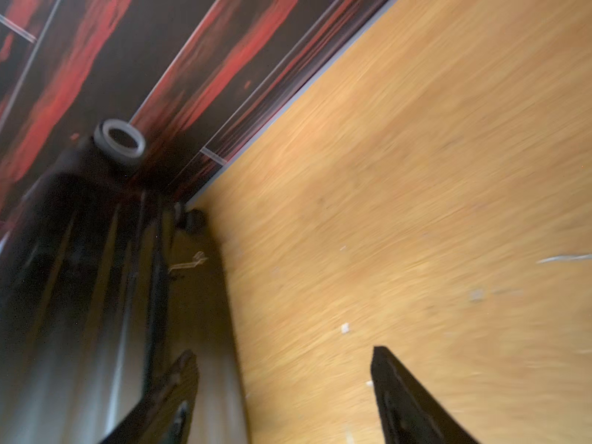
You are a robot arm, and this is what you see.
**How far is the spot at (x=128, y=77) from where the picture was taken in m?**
0.312

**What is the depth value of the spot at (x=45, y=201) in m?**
0.219

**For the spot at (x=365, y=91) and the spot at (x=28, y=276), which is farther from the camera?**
spot at (x=365, y=91)

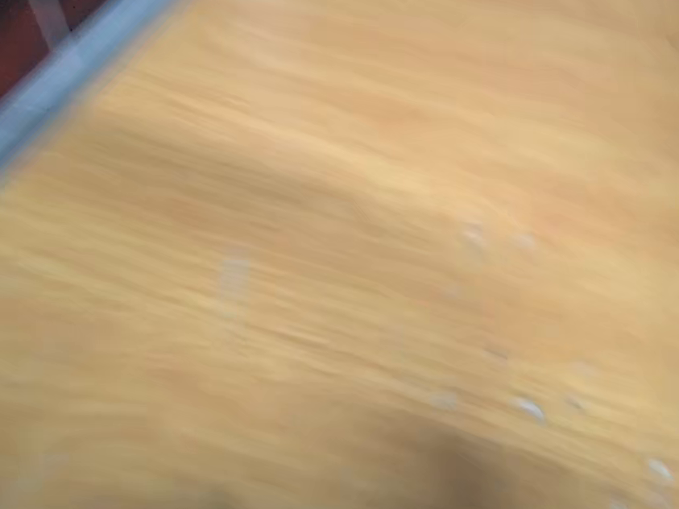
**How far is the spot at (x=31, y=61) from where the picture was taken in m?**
0.283

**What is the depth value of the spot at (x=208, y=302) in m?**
0.176

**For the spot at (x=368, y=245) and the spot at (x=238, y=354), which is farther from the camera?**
spot at (x=368, y=245)

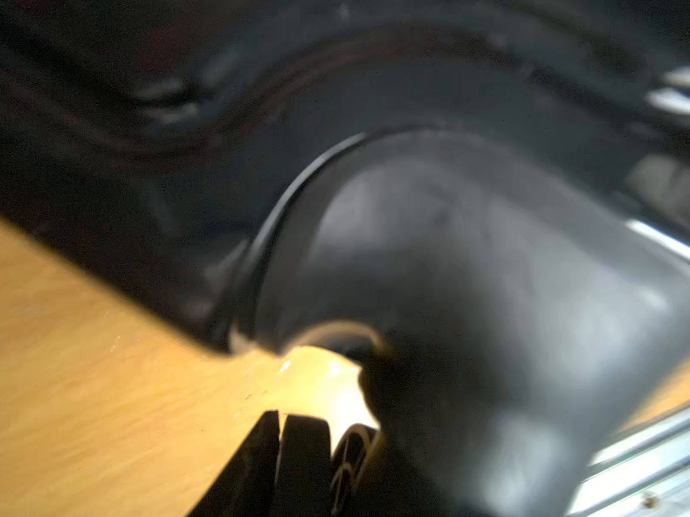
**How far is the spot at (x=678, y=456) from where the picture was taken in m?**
0.280

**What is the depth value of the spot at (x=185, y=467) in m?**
0.267

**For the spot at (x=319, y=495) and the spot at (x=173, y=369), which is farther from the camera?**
spot at (x=173, y=369)

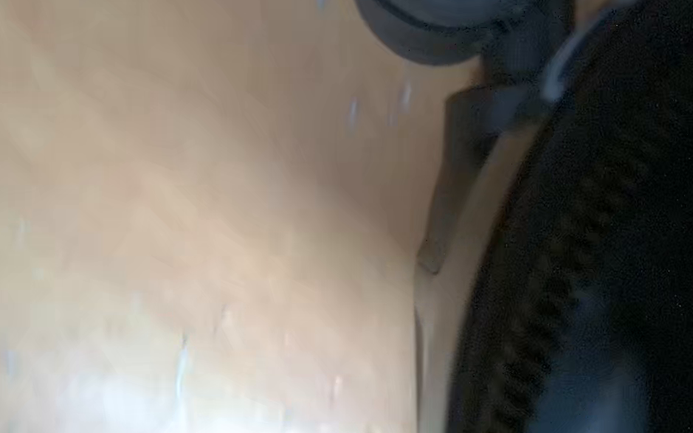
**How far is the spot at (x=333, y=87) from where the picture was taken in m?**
0.156

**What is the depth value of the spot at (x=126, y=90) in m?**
0.153

